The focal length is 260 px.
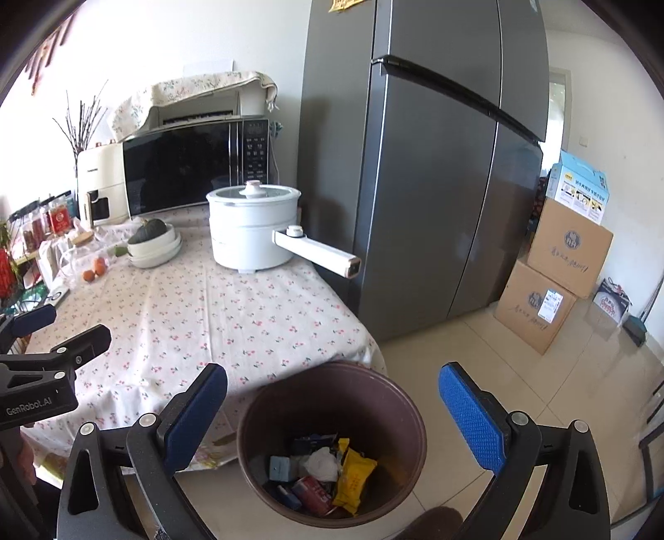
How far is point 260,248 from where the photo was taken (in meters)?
0.554

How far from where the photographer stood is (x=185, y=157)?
1.827 feet

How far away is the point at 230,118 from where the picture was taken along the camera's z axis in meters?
0.552

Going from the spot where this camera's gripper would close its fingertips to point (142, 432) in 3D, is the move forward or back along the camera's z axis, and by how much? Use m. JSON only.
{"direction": "back", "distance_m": 0.074}

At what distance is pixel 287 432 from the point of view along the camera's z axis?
43.7 centimetres

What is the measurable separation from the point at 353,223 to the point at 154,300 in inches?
19.86

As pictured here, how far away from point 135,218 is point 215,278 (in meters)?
0.415

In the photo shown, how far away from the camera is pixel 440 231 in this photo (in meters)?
0.652

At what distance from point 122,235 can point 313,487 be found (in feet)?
2.859

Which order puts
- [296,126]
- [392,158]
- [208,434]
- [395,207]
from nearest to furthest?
[208,434]
[392,158]
[395,207]
[296,126]

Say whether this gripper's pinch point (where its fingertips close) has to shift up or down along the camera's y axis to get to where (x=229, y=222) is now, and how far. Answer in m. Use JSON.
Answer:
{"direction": "up", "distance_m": 0.190}

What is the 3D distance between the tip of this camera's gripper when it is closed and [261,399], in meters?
0.265

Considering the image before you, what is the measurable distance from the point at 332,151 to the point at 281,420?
2.247ft

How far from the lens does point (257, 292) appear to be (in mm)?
520

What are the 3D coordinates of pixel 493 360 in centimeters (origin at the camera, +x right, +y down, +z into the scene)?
(59.4, 25.3, 79.5)

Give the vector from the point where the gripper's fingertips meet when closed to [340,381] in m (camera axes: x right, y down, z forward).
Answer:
(0.010, 0.112, 0.281)

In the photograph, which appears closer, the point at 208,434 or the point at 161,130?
the point at 208,434

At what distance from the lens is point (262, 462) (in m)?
0.352

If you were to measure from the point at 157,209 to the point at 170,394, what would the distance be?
586 millimetres

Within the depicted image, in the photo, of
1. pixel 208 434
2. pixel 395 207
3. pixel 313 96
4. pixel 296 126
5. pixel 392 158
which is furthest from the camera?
pixel 296 126

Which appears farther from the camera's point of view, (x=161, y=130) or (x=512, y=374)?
(x=512, y=374)

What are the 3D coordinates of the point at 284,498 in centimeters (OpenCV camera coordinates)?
(-9.0, 37.8, 35.0)

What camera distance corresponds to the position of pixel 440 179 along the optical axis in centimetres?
55.5

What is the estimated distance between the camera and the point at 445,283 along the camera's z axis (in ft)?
2.568

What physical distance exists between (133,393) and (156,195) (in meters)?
0.579

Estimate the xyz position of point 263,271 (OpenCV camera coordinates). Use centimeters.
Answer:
(-16.9, -5.1, 60.0)

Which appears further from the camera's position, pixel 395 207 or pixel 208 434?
pixel 395 207
